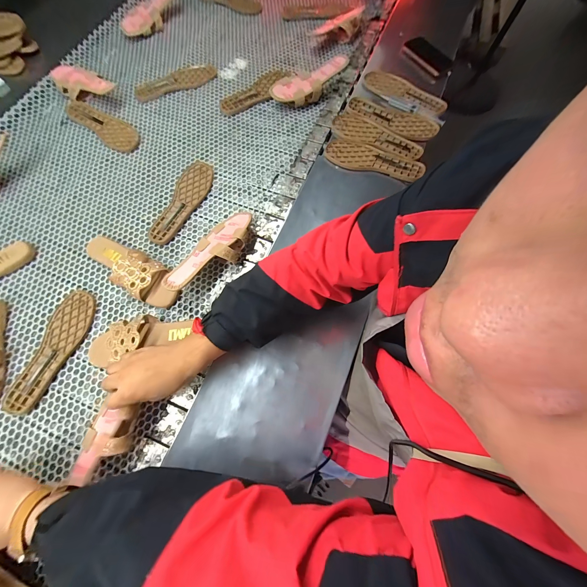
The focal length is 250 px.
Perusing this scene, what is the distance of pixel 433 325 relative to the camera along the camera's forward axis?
8.5 cm

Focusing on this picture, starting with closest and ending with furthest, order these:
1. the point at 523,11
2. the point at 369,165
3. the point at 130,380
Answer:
the point at 130,380, the point at 369,165, the point at 523,11

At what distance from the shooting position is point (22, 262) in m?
0.572

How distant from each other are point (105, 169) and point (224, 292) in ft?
1.815

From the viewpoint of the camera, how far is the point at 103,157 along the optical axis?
681 mm

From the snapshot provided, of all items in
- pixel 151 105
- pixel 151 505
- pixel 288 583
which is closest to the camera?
pixel 288 583

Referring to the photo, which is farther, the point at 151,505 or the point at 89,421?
the point at 89,421

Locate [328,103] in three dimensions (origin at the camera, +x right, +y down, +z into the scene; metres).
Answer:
(0.101, -0.540, 0.718)

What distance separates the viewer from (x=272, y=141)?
2.217 feet

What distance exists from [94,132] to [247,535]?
0.960 m

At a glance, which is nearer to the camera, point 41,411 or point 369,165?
point 41,411

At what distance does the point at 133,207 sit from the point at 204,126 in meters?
0.305

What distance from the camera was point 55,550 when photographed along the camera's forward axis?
0.256m

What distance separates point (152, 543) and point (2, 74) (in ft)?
4.082

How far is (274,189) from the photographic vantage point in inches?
25.20

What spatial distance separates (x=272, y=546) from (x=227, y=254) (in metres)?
0.451

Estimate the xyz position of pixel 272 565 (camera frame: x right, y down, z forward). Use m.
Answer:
(-0.018, 0.229, 0.212)

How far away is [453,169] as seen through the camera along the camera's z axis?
9.34 inches

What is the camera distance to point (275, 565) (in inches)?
8.33

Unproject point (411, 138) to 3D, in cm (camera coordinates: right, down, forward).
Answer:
(29.6, -39.0, 63.4)

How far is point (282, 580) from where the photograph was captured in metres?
0.203

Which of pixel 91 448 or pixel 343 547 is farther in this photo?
pixel 91 448

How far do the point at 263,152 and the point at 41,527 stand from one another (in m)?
0.766
